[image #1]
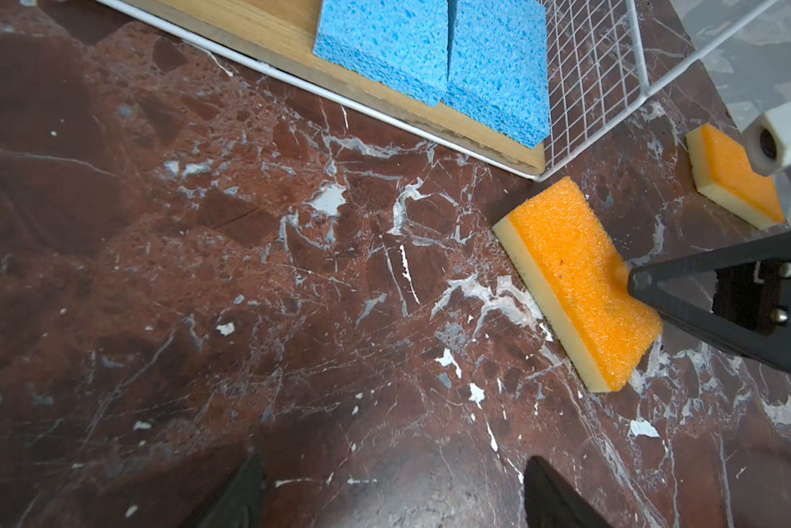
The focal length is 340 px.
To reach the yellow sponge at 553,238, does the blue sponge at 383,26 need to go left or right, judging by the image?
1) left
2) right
2)
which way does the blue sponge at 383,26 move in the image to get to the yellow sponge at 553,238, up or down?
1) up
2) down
2)
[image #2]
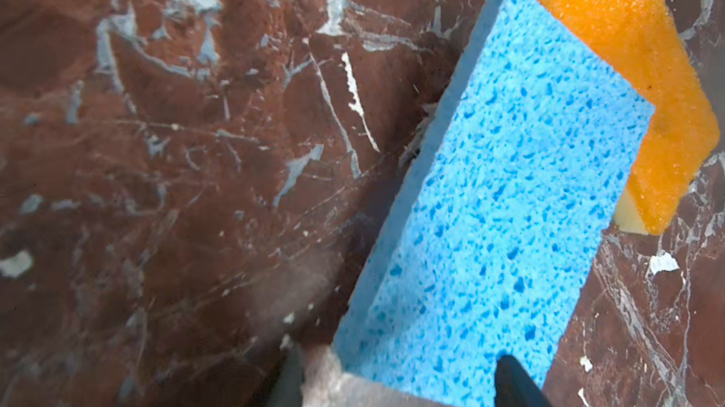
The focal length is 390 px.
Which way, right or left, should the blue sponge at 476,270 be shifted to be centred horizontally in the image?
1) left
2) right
1)
